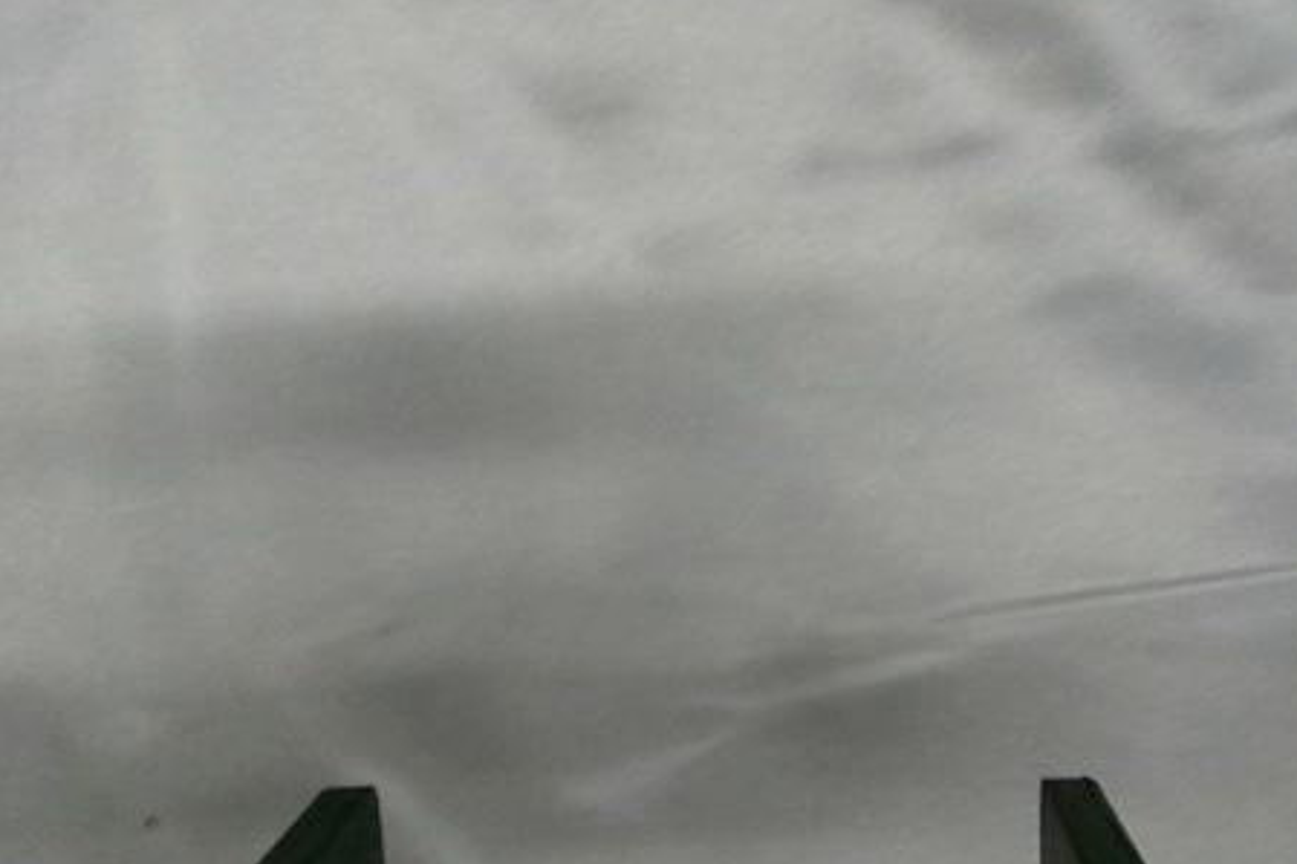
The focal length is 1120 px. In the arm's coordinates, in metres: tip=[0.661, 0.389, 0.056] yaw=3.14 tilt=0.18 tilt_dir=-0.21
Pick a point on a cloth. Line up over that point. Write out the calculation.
Cloth: at (709, 345)
Going straight down, the gripper lands at: (781, 676)
Offset right in the picture ≈ -0.012 m
Offset up in the picture ≈ 0.065 m
Picture right, in the arm's axes = (cos(yaw), sin(yaw)) = (cos(3.14), sin(3.14)) = (-1.000, 0.002)
Picture up, in the arm's axes = (-sin(yaw), cos(yaw)) = (-0.002, -1.000)
Move = offset right * picture right + offset up * picture up = -0.012 * (-1.000, 0.002) + 0.065 * (-0.002, -1.000) = (0.012, -0.065) m
New position = tip + move = (0.661, 0.389) + (0.012, -0.065) = (0.673, 0.324) m
Length of the move = sqrt(0.012^2 + (-0.065)^2) = 0.066 m
Already lined up (within 0.02 m)? 0.066 >= 0.02, so no
